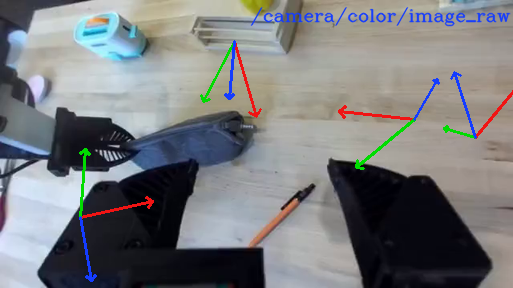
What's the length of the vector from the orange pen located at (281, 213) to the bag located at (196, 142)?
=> Approximately 181 mm.
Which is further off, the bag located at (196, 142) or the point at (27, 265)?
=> The point at (27, 265).
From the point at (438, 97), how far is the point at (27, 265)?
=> Approximately 908 mm.
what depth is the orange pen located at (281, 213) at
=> Approximately 463 mm.
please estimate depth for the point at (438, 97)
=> Approximately 419 mm.
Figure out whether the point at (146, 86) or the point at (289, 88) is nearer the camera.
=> The point at (289, 88).
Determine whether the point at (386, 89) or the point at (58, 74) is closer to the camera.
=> The point at (386, 89).
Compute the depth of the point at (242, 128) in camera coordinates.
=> Approximately 497 mm.
